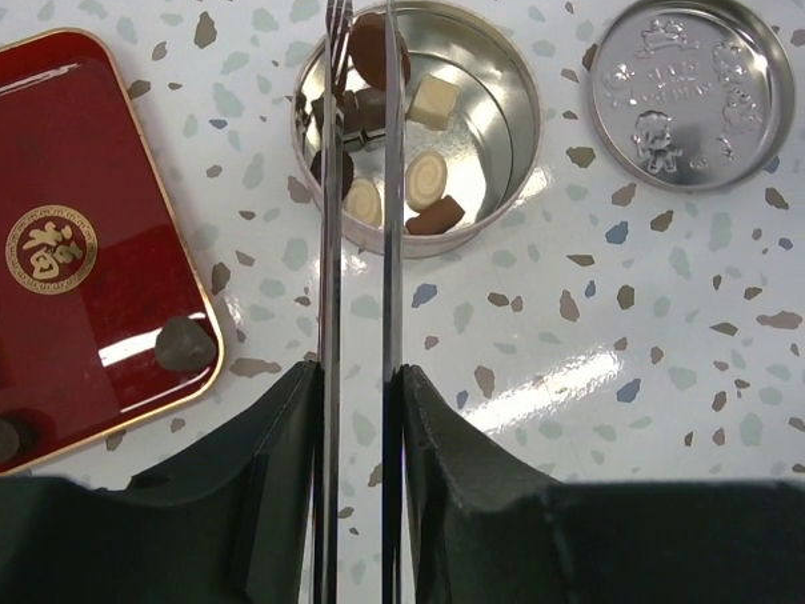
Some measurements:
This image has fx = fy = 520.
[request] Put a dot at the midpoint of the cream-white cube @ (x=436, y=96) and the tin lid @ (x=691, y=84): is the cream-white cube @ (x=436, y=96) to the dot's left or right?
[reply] Left
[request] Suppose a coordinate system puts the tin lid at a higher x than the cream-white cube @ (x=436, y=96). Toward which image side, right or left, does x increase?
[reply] Right
